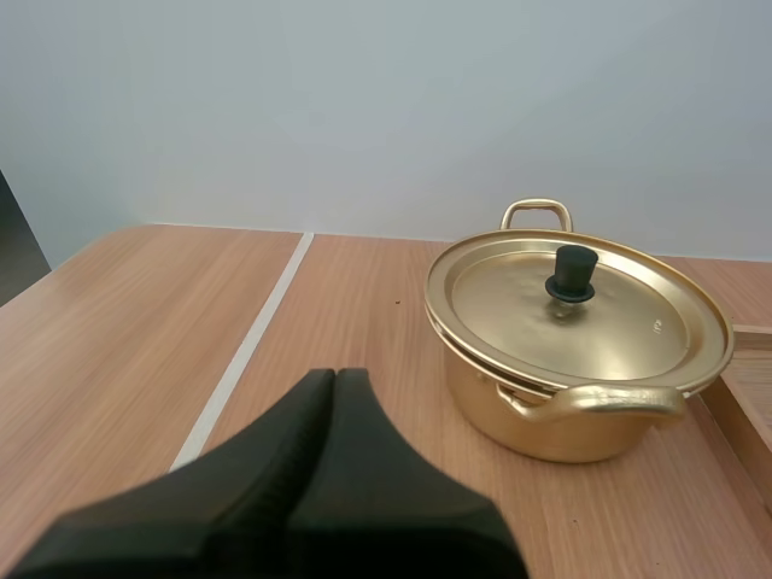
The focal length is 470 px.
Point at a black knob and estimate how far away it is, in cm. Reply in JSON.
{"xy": [572, 272], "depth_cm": 26.5}
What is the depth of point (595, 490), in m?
0.257
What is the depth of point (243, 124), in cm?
46.1
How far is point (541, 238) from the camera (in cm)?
33.8
